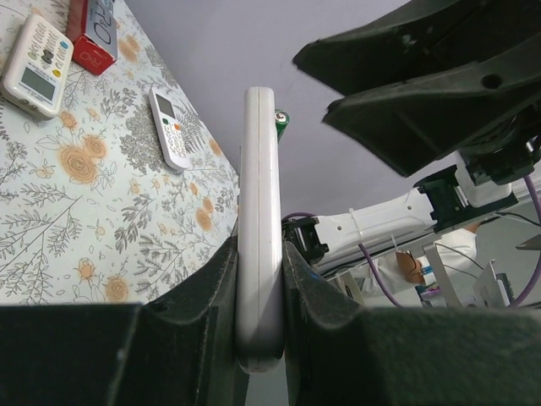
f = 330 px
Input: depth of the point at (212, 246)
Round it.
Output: It's about 53 centimeters away.
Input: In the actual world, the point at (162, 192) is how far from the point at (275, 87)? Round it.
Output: Around 37 centimeters, point to point.
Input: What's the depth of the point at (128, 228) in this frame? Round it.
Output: The camera is 38 centimeters from the point at (128, 228).
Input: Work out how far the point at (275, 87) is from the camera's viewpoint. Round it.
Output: 70 centimeters from the camera.
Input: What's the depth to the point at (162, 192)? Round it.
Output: Roughly 47 centimeters from the viewpoint.
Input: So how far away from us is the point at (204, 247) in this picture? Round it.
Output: Depth: 50 centimeters.
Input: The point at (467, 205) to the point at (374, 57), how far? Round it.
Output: It's about 42 centimeters.
